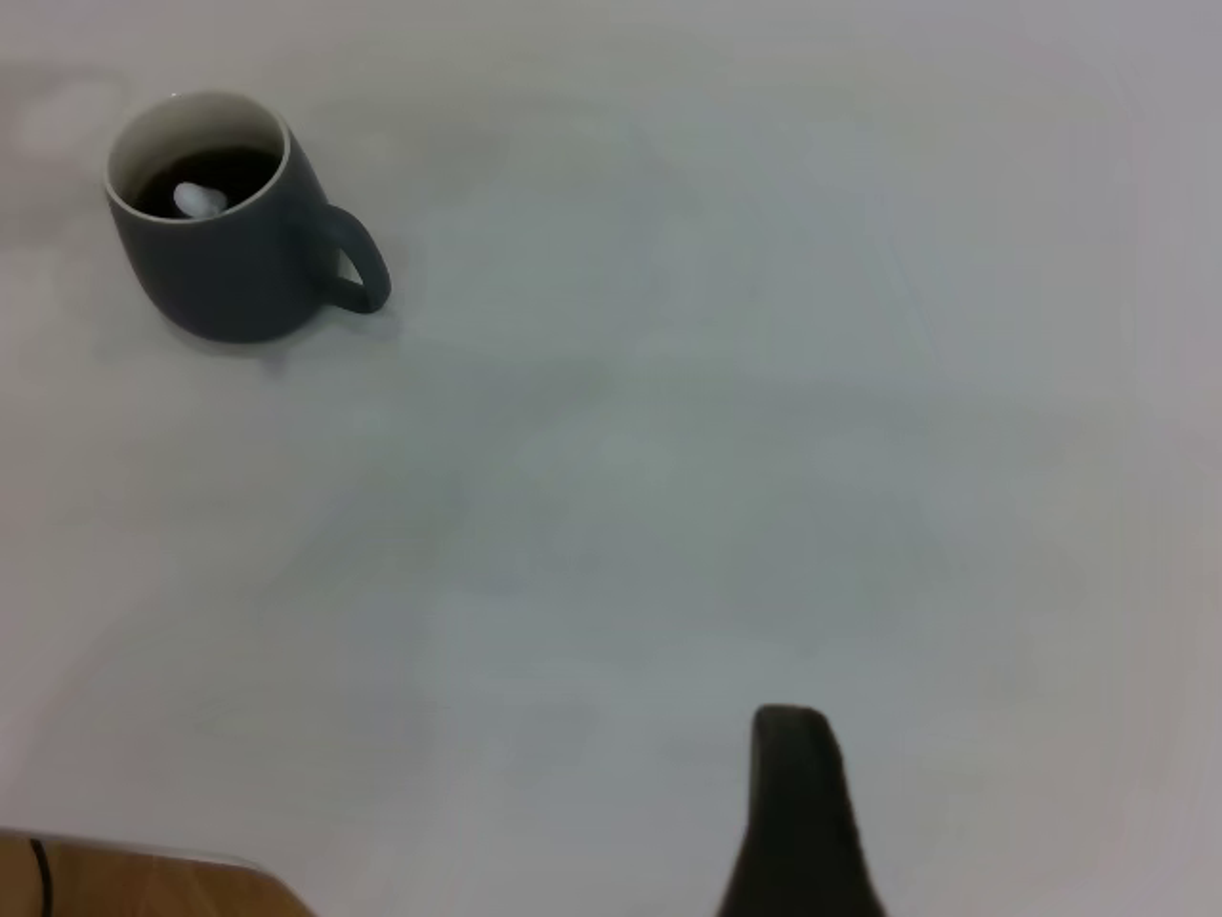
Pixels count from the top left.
Q: Is the cup's width bigger than 20 cm? Return JSON.
A: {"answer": false}
Q: Work out how far the cup is from the camera's viewpoint. I need it in cm. A rough figure will do. Return JSON.
A: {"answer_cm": 51}
